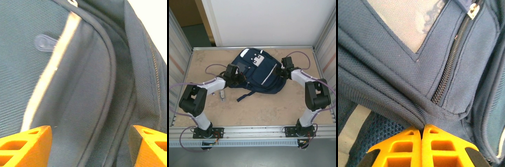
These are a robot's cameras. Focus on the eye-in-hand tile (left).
camera range to the bag at pixel (83,87): 0.120 m
far object the spot at (46,146) vs the spot at (86,146): The spot at (86,146)
the spot at (46,146) distance from the bag at pixel (83,87): 0.055 m
the spot at (154,131) camera depth: 0.079 m
distance from camera to the spot at (10,69): 0.113 m
